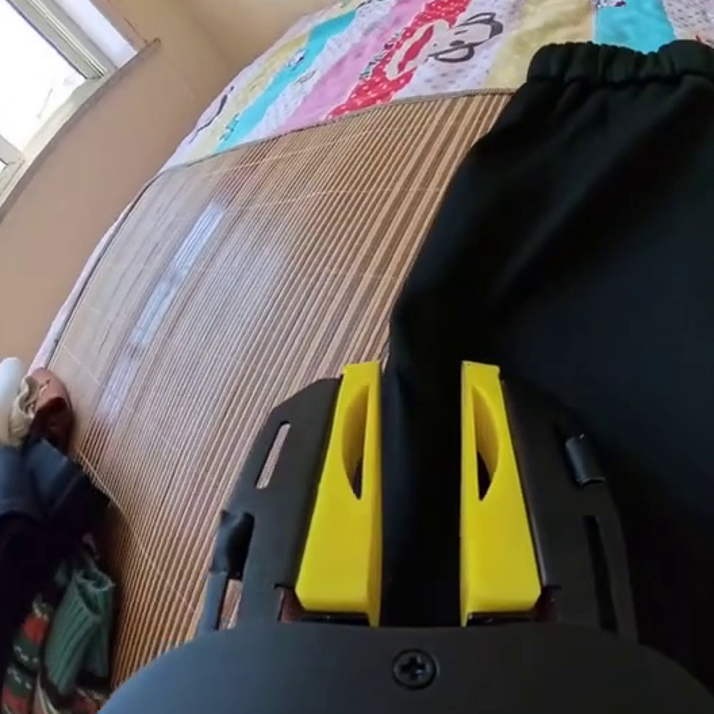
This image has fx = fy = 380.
Operator: From the camera's point of view, is the spot at pixel (188, 108) or the spot at pixel (303, 302) farther away?
Robot: spot at pixel (188, 108)
Operator: Tell me how far into the scene the spot at pixel (221, 426) sits, measured from the camera. (in mm) Digits only.
Robot: 303
Operator: What's the depth of the spot at pixel (382, 65) in this frame? (in mm) Digits only.
Robot: 485
Operator: Compute the norm of the vector from the spot at pixel (382, 65) to the spot at pixel (177, 321). (in mm) Digits only.
Robot: 465
Operator: Could you tell me how far apart the spot at pixel (241, 263) and the spot at pixel (187, 93) really are? (in mm) Digits only.
Robot: 1228
Operator: the spot at pixel (187, 93) vs the spot at pixel (241, 263), which is further away
Robot: spot at pixel (187, 93)
Operator: Quick one: depth of the spot at pixel (177, 321)? (in mm) Digits only.
Robot: 417
